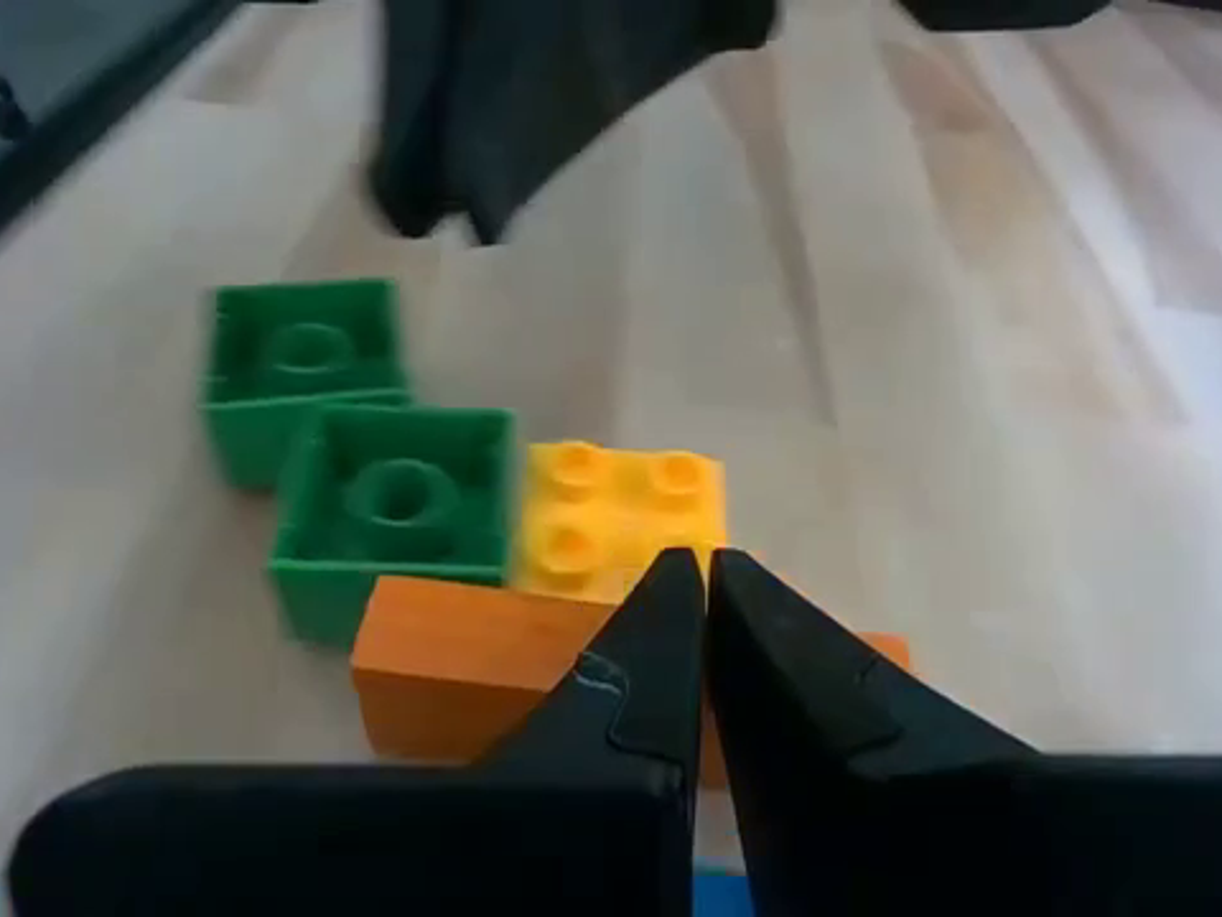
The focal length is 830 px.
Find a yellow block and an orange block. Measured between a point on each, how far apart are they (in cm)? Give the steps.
Yellow block: at (625, 510), depth ~ 11.7 cm
Orange block: at (467, 668), depth ~ 9.8 cm
Difference in the image plane ~ 2.5 cm
Depth difference = 11.7 - 9.8 = 1.9 cm
Total distance = sqrt(difference in the image plane**2 + depth difference**2) = sqrt(2.5**2 + 1.9**2) = 3.1 cm
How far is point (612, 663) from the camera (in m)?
0.07
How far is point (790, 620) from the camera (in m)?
0.08
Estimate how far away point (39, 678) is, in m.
0.12
